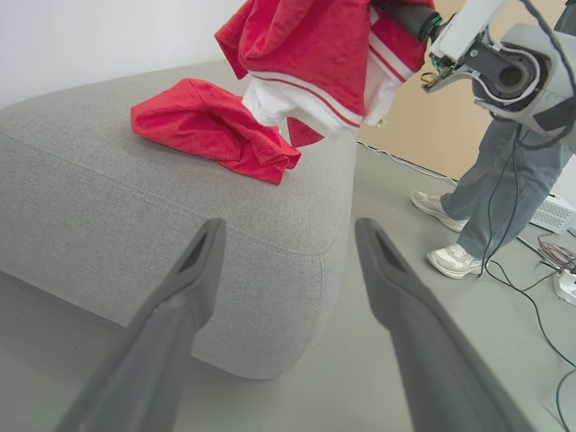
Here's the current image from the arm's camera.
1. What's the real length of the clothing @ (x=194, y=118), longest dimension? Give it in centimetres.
approximately 20.6 cm
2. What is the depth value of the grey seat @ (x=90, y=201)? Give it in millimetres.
approximately 387 mm
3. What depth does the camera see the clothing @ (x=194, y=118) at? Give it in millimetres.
approximately 404 mm
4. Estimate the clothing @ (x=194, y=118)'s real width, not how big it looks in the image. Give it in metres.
approximately 0.088 m
